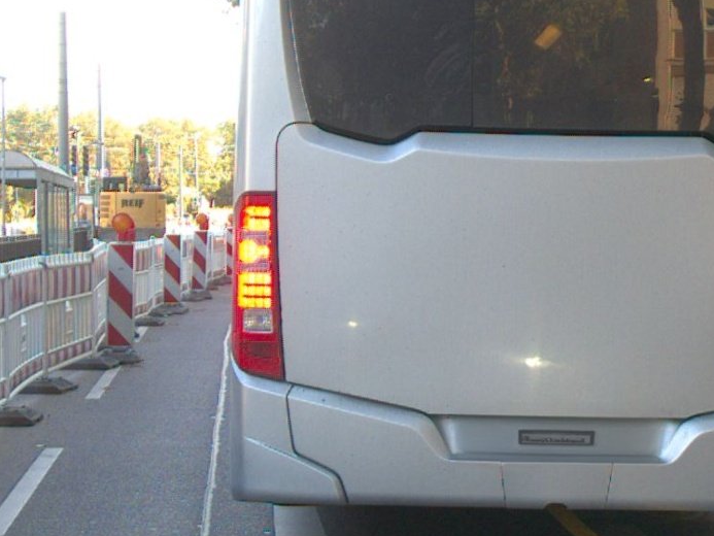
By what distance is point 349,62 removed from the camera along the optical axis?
6270 mm

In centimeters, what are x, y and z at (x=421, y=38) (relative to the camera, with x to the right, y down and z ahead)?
(25, -83, 627)

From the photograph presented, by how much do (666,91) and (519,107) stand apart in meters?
0.56

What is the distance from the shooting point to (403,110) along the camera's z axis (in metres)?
6.30

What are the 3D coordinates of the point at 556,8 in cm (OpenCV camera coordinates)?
(76, -93, 624)

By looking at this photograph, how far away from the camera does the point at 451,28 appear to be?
624cm

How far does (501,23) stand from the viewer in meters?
6.22

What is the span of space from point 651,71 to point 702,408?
1.23 meters

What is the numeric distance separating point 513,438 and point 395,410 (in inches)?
17.9

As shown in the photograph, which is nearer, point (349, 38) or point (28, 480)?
point (349, 38)

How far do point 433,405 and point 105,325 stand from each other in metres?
11.7

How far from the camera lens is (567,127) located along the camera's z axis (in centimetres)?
628

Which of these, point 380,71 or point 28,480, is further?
point 28,480

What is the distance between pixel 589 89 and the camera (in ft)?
20.5

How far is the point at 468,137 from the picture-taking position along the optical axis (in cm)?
621

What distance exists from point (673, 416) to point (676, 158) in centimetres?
94

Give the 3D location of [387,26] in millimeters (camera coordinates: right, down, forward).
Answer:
(118, -872, 6262)

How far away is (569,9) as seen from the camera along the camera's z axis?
6.27 m

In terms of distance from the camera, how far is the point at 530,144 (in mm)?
6207

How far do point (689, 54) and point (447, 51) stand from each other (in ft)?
3.00

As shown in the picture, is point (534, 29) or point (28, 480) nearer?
point (534, 29)
